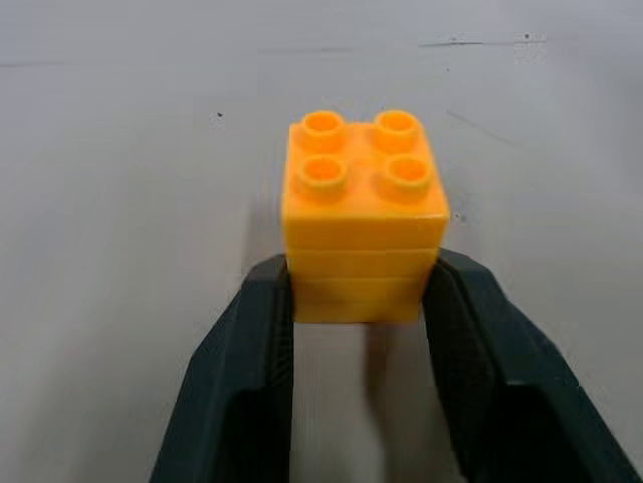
Compute the norm of the vector from the yellow-orange cube at pixel (364, 216) to pixel (361, 160).
Answer: about 1.5 centimetres
What's the as-the-crow-flies distance from pixel (314, 252) to pixel (147, 346)?
Answer: about 5.0 centimetres
Give me the range from the camera to the yellow-orange cube at pixel (364, 216).
Answer: about 7.6 centimetres
Let me check the distance from pixel (413, 423) to pixel (392, 126).
Answer: about 6.6 centimetres
What's the camera's distance to pixel (392, 126)?
Answer: about 8.9 centimetres
Compute the depth of pixel (361, 137) in camera coordinates.
Answer: about 8.9 centimetres
